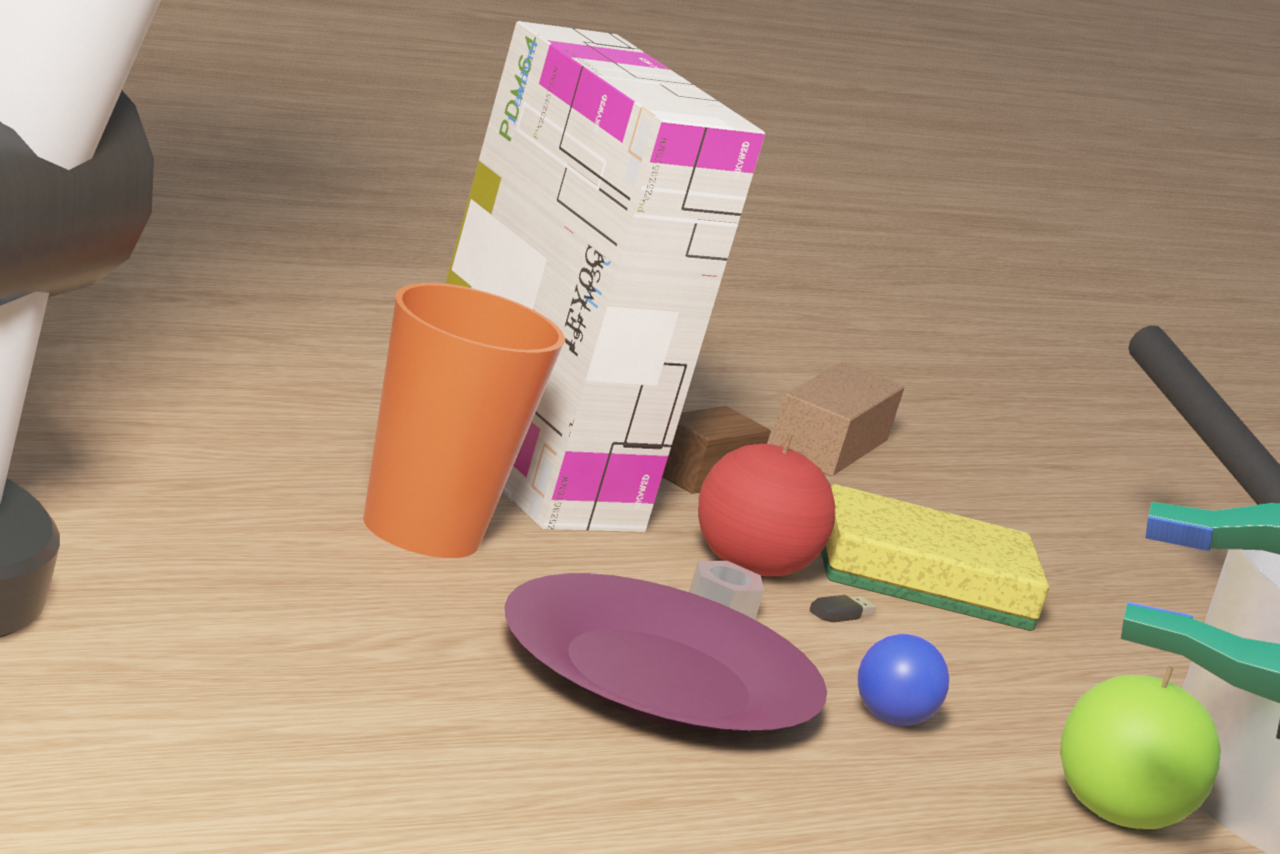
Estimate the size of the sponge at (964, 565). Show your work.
True span ≈ 11.6 cm
Endpoints: (832, 532), (1049, 587)
Span in pixels = √((1049 − 832)² + (587 − 532)²) = 224 px
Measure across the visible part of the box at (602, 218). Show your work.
True span ≈ 24.0 cm
Endpoints: (522, 510), (647, 55)
Span in pixels = √((647 − 522)² + (510 − 55)²) = 472 px
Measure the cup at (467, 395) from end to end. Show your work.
True span ≈ 13.2 cm
Endpoints: (443, 557), (484, 291)
Span in pixels = √((484 − 443)² + (557 − 291)²) = 269 px
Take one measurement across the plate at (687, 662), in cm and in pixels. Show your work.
True span ≈ 15.1 cm
Endpoints: (506, 602), (822, 707)
Span in pixels = √((822 − 506)² + (707 − 602)²) = 333 px
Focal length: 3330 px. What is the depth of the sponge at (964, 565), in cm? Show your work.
Distance = focal length × true span ÷ span in pixels = 3330 × 11.6 ÷ 224 = 172.4 cm
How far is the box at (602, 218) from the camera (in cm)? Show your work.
Distance = focal length × true span ÷ span in pixels = 3330 × 24.0 ÷ 472 = 169.3 cm
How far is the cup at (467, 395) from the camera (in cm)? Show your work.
Distance = focal length × true span ÷ span in pixels = 3330 × 13.2 ÷ 269 = 163.4 cm
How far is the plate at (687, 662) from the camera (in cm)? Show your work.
Distance = focal length × true span ÷ span in pixels = 3330 × 15.1 ÷ 333 = 151.0 cm
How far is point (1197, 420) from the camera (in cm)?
172.4
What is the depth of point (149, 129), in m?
2.119
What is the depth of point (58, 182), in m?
1.312
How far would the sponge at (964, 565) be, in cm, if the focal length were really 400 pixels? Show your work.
Distance = focal length × true span ÷ span in pixels = 400 × 11.6 ÷ 224 = 20.7 cm
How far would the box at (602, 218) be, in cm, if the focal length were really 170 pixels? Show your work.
Distance = focal length × true span ÷ span in pixels = 170 × 24.0 ÷ 472 = 8.6 cm
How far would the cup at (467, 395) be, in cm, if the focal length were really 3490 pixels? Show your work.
Distance = focal length × true span ÷ span in pixels = 3490 × 13.2 ÷ 269 = 171.3 cm
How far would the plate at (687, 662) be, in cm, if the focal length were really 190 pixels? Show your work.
Distance = focal length × true span ÷ span in pixels = 190 × 15.1 ÷ 333 = 8.6 cm
